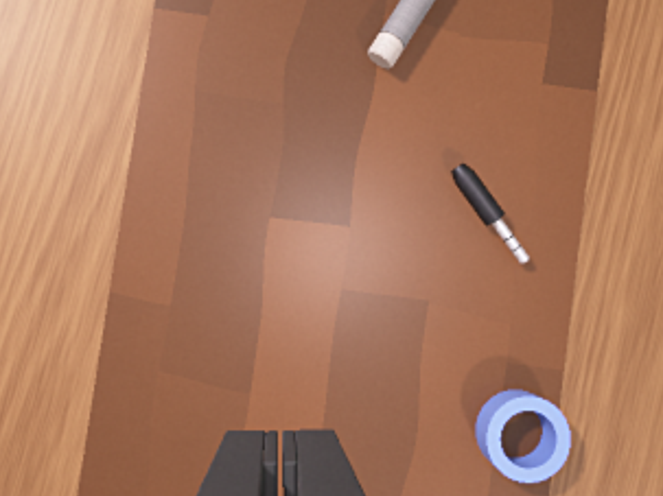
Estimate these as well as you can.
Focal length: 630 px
Operator: If you stretched a string from the plug at column 486, row 206 straight to point column 408, row 258, how long would it be?
Robot: Approx. 2.1 inches.
Operator: How far off is the plug at column 486, row 206 from whoever took this picture?
Robot: Approx. 14.5 inches.
Operator: Say the depth of point column 408, row 258.
Robot: Approx. 14.9 inches.
Operator: Distance of point column 342, row 86 from the lens?
Robot: Approx. 14.8 inches.
Operator: Is point column 539, row 79 less than 7 inches out from the lens?
Robot: No.
